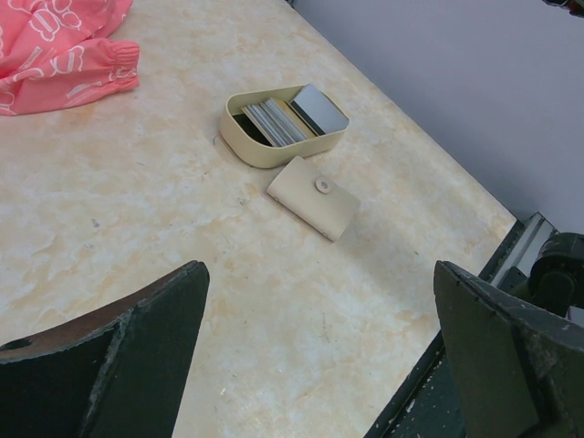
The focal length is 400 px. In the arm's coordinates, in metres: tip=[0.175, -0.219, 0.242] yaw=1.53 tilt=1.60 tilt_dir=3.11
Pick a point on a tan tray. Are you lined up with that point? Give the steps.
Tan tray: pixel (265, 157)
Spot straight below the gripper: (201, 424)
Offset right in the image: about 0.015 m
Offset up in the image: about 0.293 m
Image right, in the arm's axes = (cos(yaw), sin(yaw)) = (cos(1.53), sin(1.53)) = (0.041, 0.999)
Image up, in the arm's axes = (-sin(yaw), cos(yaw)) = (-0.999, 0.041)
Move = offset right * image right + offset up * image up = 0.015 * (0.041, 0.999) + 0.293 * (-0.999, 0.041) = (-0.292, 0.027) m
New position = tip + move = (0.175, -0.219) + (-0.292, 0.027) = (-0.117, -0.192) m
Length of the move = sqrt((-0.292)^2 + 0.027^2) = 0.293 m
Lined up (within 0.02 m)? 0.293 >= 0.02, so no
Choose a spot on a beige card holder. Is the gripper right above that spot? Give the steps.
Beige card holder: pixel (308, 193)
Spot straight below the gripper: (201, 424)
Offset right in the image: about 0.075 m
Offset up in the image: about 0.260 m
Image right, in the arm's axes = (cos(yaw), sin(yaw)) = (cos(1.53), sin(1.53)) = (0.041, 0.999)
Image up, in the arm's axes = (-sin(yaw), cos(yaw)) = (-0.999, 0.041)
Move = offset right * image right + offset up * image up = 0.075 * (0.041, 0.999) + 0.260 * (-0.999, 0.041) = (-0.257, 0.086) m
New position = tip + move = (0.175, -0.219) + (-0.257, 0.086) = (-0.082, -0.133) m
Length of the move = sqrt((-0.257)^2 + 0.086^2) = 0.271 m
Lined up (within 0.02 m)? 0.271 >= 0.02, so no
